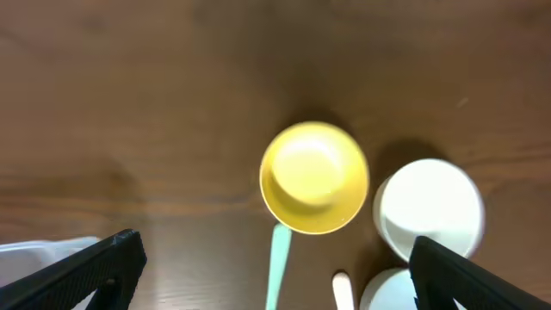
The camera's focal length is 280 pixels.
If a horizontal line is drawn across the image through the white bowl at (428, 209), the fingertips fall below it.
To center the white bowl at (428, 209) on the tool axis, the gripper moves 197 mm right and 141 mm down.
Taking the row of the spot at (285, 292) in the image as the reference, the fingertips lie above it.
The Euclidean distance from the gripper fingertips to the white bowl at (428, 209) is 330 mm.
